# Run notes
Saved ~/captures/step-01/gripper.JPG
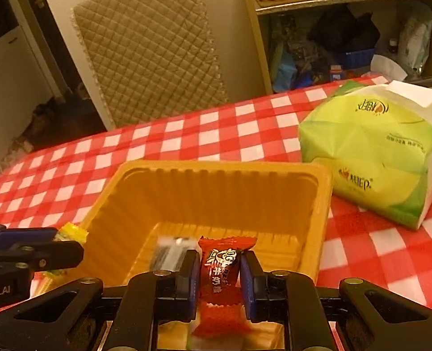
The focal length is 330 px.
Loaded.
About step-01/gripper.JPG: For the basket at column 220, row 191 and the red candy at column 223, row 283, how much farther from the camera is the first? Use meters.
Approximately 0.180 m
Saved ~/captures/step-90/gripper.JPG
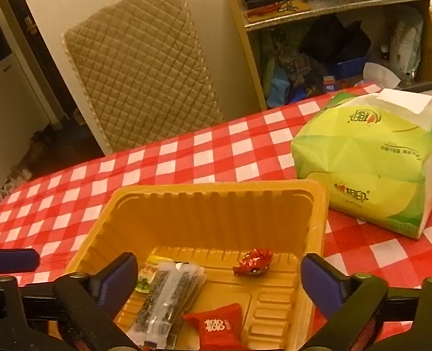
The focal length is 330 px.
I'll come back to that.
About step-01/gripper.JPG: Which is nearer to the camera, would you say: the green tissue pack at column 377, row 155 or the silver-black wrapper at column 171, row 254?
The green tissue pack
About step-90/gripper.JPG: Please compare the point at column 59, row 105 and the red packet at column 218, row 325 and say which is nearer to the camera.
The red packet at column 218, row 325
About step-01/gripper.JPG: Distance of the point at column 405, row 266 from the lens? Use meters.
Approximately 0.244 m
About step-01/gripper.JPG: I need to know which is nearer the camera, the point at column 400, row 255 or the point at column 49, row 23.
The point at column 400, row 255
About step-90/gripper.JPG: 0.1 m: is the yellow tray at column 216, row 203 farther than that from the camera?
Yes
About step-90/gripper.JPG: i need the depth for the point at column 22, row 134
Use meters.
Approximately 2.538 m
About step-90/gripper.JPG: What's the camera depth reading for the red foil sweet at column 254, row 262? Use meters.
Approximately 0.280 m
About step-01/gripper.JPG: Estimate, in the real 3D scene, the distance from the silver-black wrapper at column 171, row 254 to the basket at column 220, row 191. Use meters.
Approximately 0.074 m
